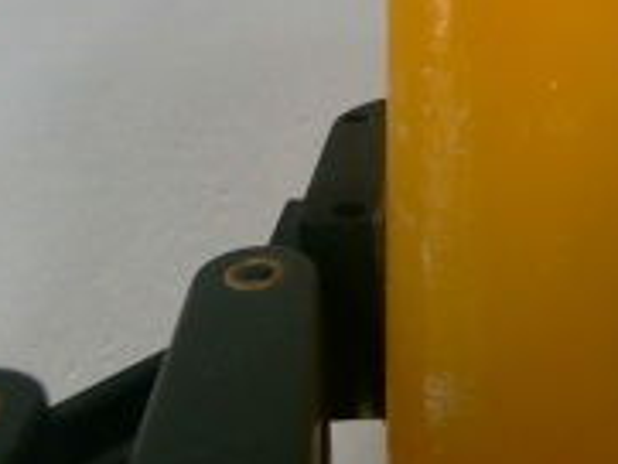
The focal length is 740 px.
Query: How do the spot at pixel 148,145 and the spot at pixel 602,394 compare, which is closer to the camera?
Result: the spot at pixel 602,394
Query: Where along the depth axis is the spot at pixel 332,284, counting from the camera in inches?
Result: roughly 3.4 inches
Query: How far away does the spot at pixel 32,100 sit from the point where this was shot in inches?
Result: roughly 7.4 inches
Query: Need depth of the spot at pixel 114,359 from the camera. I need it in inches.
Result: roughly 6.9 inches
Query: From the camera, how far is the spot at pixel 29,151 in inches?
Result: roughly 7.4 inches
Query: Can you measure the spot at pixel 114,359 to the spot at pixel 29,134 in inches?
Result: roughly 2.2 inches
Query: Give the depth of the spot at pixel 29,134 relative to the camera. I need it in inches.
Result: roughly 7.4 inches
